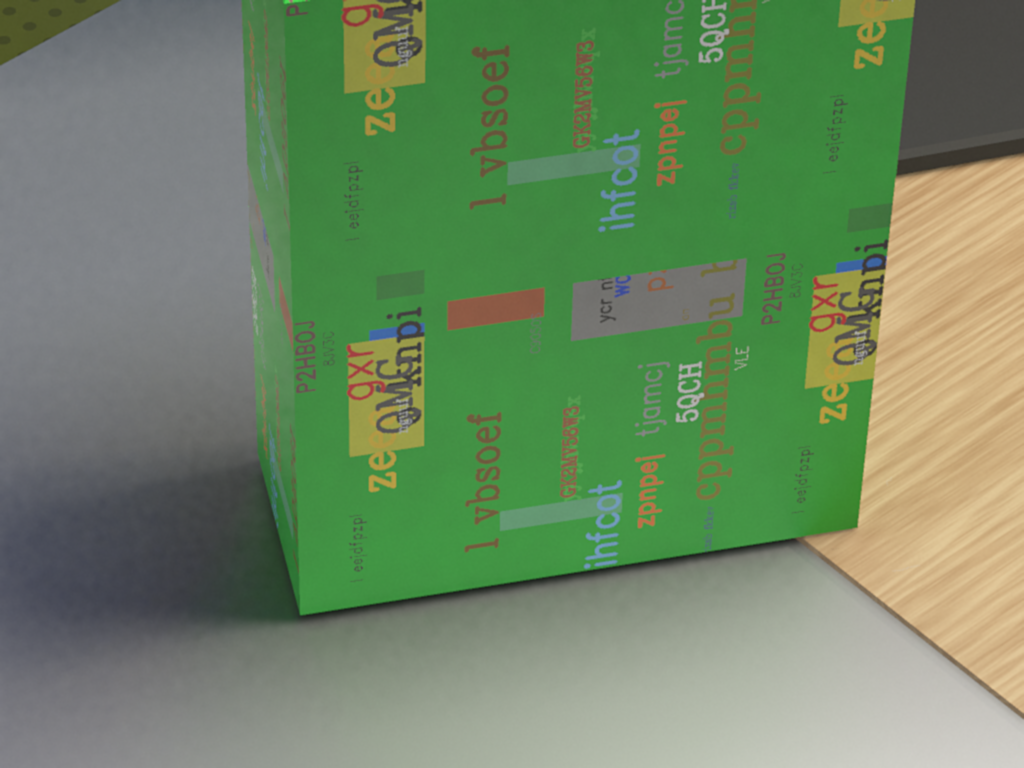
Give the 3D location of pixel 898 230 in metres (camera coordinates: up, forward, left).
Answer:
(0.045, 1.215, -0.114)

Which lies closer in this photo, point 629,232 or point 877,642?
point 629,232

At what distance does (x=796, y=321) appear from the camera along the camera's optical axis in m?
1.065

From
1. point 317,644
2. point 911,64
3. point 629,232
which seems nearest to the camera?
point 629,232

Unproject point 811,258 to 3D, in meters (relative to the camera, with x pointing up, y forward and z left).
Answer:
(0.032, 1.051, -0.076)

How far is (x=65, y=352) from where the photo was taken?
3.854 feet

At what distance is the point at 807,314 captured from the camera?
41.90 inches

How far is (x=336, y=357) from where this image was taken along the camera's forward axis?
1.036 meters

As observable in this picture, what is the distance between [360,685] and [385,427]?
2.91 inches

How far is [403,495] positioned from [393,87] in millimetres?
139

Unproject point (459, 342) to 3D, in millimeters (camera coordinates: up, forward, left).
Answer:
(10, 1043, 13)

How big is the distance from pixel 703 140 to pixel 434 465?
120mm

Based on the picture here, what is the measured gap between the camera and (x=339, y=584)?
1094mm

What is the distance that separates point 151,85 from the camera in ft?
4.135

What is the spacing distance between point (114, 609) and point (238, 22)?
25.0 cm

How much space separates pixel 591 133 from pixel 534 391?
8.6 centimetres

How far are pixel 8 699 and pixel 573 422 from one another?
0.541ft

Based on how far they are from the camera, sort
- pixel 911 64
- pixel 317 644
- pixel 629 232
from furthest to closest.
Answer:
1. pixel 911 64
2. pixel 317 644
3. pixel 629 232

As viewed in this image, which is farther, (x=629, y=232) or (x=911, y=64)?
(x=911, y=64)

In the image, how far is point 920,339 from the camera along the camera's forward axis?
3.876 feet

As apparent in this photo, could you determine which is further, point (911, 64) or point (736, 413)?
point (911, 64)

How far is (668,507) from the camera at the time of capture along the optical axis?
1.103 meters

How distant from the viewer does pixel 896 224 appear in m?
1.217
